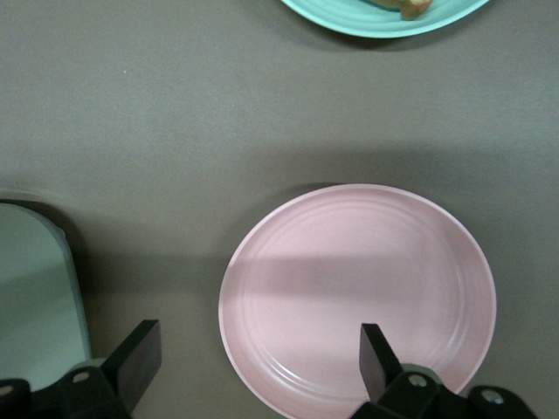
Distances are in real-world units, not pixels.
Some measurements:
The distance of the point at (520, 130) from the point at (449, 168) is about 2.1 inches.
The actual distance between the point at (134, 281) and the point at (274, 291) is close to 4.5 inches.
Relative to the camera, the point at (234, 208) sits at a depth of 10.1 inches.
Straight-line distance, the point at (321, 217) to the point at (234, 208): 2.6 inches.
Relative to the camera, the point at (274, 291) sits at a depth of 10.4 inches.
